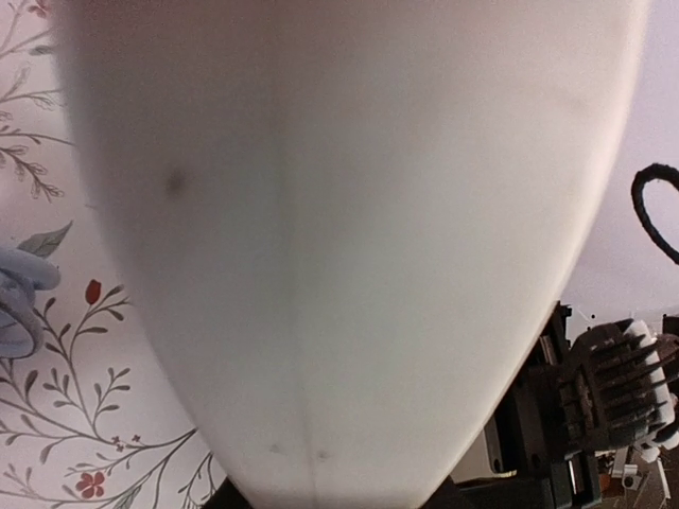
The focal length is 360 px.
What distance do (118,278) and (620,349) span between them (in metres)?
0.197

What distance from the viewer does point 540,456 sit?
12.2cm

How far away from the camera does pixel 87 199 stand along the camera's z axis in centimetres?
14.1

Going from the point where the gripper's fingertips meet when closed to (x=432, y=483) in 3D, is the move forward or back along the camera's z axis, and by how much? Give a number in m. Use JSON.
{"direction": "back", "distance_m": 0.036}

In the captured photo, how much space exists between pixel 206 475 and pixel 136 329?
3.76 inches

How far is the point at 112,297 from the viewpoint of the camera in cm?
14.8

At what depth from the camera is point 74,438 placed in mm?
121

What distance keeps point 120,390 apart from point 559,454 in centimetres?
20.1

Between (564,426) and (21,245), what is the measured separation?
0.246 meters

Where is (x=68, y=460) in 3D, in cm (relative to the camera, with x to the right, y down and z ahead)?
(-12.4, 9.8, 11.6)

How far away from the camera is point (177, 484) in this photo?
6.18 inches

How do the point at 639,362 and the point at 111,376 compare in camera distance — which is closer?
the point at 639,362

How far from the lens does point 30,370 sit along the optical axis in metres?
0.112

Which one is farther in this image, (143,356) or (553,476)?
(143,356)

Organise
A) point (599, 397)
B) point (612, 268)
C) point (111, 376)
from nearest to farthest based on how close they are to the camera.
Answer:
1. point (599, 397)
2. point (111, 376)
3. point (612, 268)

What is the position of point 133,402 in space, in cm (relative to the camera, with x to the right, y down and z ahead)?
(-10.0, 7.5, 14.8)

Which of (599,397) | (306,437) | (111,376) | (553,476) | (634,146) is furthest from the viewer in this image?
(634,146)

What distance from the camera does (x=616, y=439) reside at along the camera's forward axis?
2.63 inches

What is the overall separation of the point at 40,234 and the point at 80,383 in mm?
69

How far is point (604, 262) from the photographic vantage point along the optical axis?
60.0 centimetres

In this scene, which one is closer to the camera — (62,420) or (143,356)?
(62,420)

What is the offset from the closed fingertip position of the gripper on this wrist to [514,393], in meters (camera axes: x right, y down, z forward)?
(0.088, 0.019, 0.062)

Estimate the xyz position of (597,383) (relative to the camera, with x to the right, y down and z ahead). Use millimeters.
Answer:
(74, 38, 79)

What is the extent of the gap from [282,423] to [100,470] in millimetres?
152

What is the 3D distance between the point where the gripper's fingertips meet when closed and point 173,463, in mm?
126

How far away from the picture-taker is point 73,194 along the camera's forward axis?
13.6 cm

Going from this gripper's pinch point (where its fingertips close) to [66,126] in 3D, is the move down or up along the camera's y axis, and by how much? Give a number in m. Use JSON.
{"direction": "up", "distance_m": 0.111}
